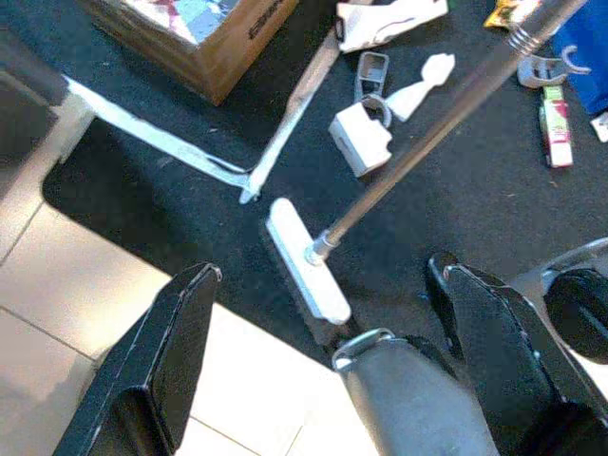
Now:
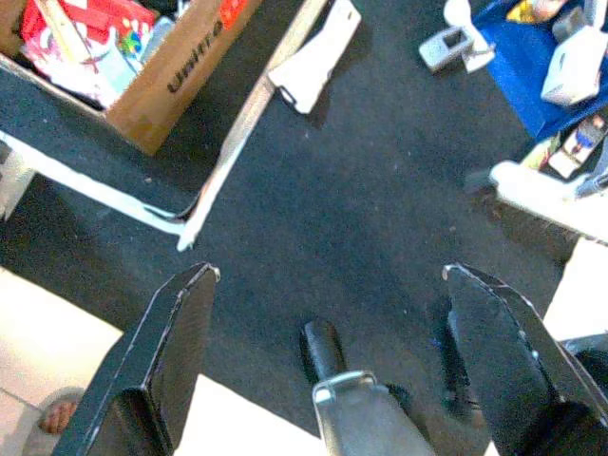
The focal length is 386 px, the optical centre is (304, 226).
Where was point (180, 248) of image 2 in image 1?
[242, 200]
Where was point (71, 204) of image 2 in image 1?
[131, 151]
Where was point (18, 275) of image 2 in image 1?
[74, 220]
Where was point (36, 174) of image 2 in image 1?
[95, 118]
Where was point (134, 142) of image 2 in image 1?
[208, 87]
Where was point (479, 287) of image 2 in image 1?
on the gripper
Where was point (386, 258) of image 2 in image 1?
[445, 223]
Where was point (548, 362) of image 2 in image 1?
on the gripper
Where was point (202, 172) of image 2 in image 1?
[267, 126]
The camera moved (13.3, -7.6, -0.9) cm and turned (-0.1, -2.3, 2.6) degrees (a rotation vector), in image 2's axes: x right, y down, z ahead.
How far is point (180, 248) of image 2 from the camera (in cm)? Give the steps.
Match in image 1: (242, 200)
Lens distortion: small
Without the rotation = (242, 200) rotated by (0.1, 2.3, -2.6) degrees = (257, 202)
Shift in x = 257 − 180 = 77 px
Pixels from centre = 257 − 304 = -47 px
Depth = (focal length × move right − pixels from centre × move ahead) ÷ shift = (386 × 13.3 − (-47) × (-0.9)) ÷ 77 = (5133.8 − 42.3) ÷ 77 = 5091.5 ÷ 77 = 66.1 cm
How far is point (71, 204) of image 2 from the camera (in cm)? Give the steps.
Match in image 1: (131, 151)
Lens distortion: small
Without the rotation = (131, 151) rotated by (0.1, 2.3, -2.6) degrees = (146, 159)
Shift in x = 146 − 71 = 75 px
Pixels from centre = 146 − 304 = -158 px
Depth = (focal length × move right − pixels from centre × move ahead) ÷ shift = (386 × 13.3 − (-158) × (-0.9)) ÷ 75 = (5133.8 − 142.2) ÷ 75 = 4991.6 ÷ 75 = 66.6 cm
